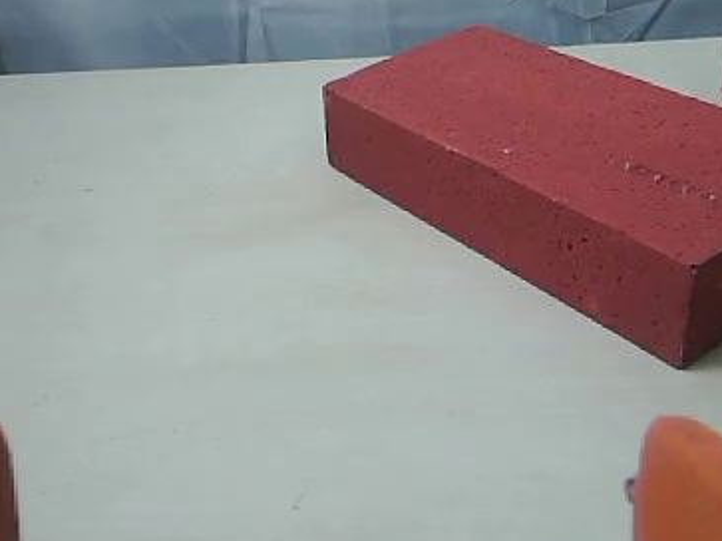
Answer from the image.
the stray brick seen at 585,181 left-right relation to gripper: Right.
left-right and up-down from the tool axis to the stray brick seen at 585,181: Right 118 millimeters, down 57 millimeters.
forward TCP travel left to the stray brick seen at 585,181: 309 millimeters.
